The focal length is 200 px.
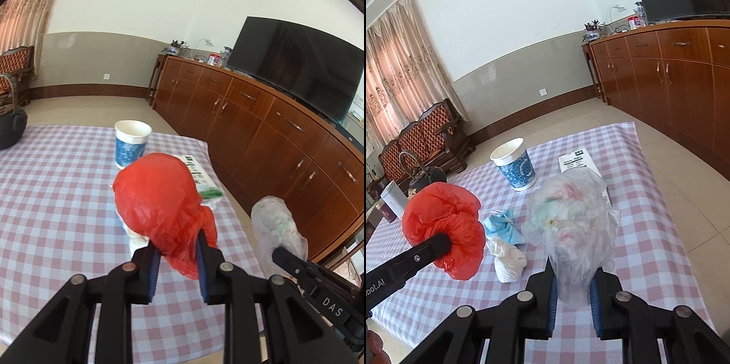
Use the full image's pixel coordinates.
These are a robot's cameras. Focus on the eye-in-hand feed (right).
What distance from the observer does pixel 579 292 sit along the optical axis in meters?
0.091

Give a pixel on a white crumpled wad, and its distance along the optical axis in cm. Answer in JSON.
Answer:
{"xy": [509, 261], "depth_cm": 22.2}

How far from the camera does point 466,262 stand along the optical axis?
0.492 ft

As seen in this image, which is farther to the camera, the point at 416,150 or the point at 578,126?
the point at 416,150

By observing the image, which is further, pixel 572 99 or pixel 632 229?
pixel 572 99

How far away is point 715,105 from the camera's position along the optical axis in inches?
23.50

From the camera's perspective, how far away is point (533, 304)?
0.225ft

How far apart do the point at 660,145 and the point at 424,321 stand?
1.361m

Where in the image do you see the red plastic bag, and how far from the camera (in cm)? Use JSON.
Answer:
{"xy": [446, 222], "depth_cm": 15.3}

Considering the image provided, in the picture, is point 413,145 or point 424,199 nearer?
point 424,199

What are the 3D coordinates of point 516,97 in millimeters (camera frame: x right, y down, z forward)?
(-428, -1102, 2439)

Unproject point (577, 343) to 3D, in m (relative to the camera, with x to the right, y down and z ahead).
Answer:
(0.023, 0.147, 0.137)

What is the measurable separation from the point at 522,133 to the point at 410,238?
2267mm

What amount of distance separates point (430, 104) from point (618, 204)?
2888 millimetres

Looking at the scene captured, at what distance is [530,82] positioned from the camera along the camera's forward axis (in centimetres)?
233.9

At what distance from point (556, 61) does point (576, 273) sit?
2.648m

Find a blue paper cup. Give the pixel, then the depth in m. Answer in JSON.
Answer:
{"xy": [514, 167], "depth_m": 0.349}

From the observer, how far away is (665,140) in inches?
44.53

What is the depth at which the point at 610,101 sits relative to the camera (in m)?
1.965

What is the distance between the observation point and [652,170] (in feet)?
3.143

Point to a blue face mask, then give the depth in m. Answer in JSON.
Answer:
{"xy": [505, 226], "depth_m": 0.283}
